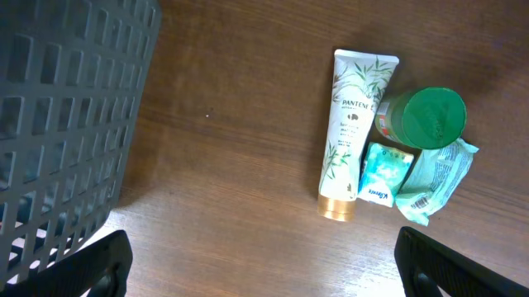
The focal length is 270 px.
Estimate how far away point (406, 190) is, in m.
0.35
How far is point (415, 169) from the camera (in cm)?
34.5
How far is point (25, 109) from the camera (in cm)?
16.7
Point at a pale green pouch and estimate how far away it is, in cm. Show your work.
Position in the image: (388, 162)
Opposite edges: (376, 203), (392, 148)
Size in the image = √((392 − 376)² + (203 − 148)²) = 57 px
Real size ≈ 7.5 cm
Distance from the camera = focal length × real size / size in the image = 270 × 7.5 / 57 = 35.5 cm
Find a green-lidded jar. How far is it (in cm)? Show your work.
Position in the image: (421, 115)
Opposite edges: (420, 90), (420, 148)
Size in the image = 148 − 90 = 58 px
Real size ≈ 6.0 cm
Distance from the camera = focal length × real size / size in the image = 270 × 6.0 / 58 = 27.9 cm
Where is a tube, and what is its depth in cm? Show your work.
Position in the image: (364, 70)
Opposite edges: (346, 220), (367, 53)
Size in the image = √((367 − 346)² + (220 − 53)²) = 168 px
Real size ≈ 21.1 cm
Distance from the camera = focal length × real size / size in the image = 270 × 21.1 / 168 = 33.9 cm
